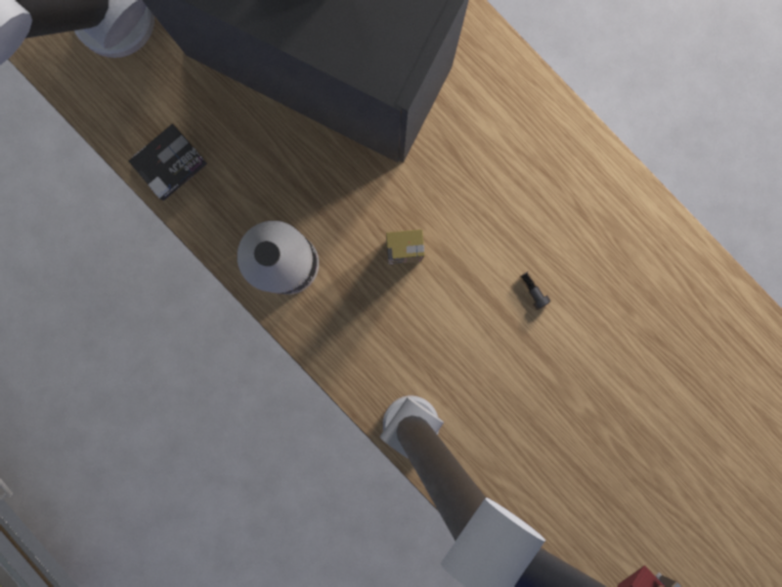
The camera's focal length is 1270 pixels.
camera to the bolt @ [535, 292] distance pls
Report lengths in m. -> Maybe 1.8 meters.
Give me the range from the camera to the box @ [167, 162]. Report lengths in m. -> Looks like 1.8 meters.
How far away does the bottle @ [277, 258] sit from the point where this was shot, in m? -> Looks like 1.5 meters.
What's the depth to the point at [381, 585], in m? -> Roughly 2.7 meters from the viewpoint.
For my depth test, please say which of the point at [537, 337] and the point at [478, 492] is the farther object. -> The point at [537, 337] is farther.
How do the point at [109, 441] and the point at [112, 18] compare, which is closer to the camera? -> the point at [112, 18]
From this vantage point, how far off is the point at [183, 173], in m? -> That's 1.8 meters.
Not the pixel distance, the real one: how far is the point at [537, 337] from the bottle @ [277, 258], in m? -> That's roughly 0.5 meters.
